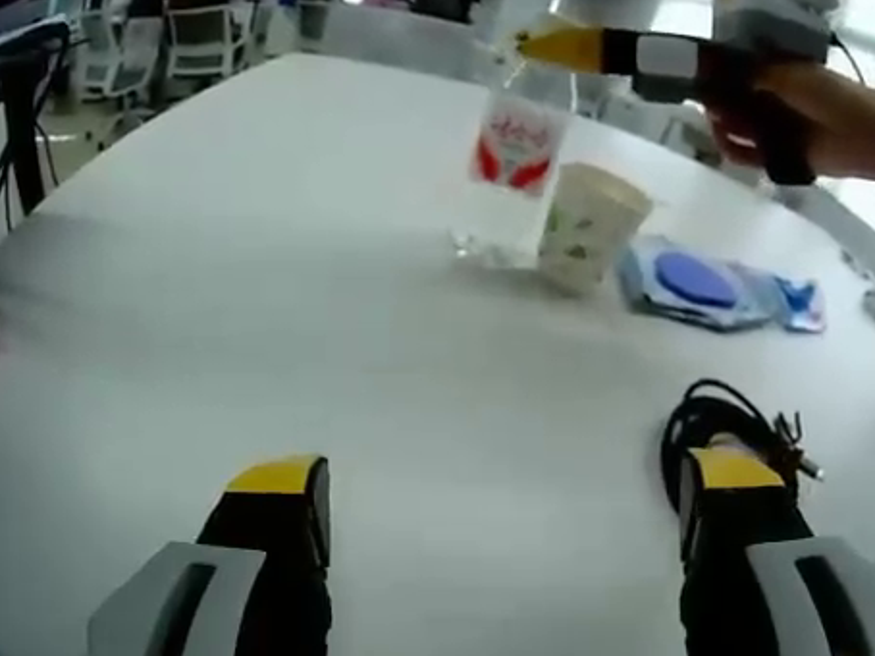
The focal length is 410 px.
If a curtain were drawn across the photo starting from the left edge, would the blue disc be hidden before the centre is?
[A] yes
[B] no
B
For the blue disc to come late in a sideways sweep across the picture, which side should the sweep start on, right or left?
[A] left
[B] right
A
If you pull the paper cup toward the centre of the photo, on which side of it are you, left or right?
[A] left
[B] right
A
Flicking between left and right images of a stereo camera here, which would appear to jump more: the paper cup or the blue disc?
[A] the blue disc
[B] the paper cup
B
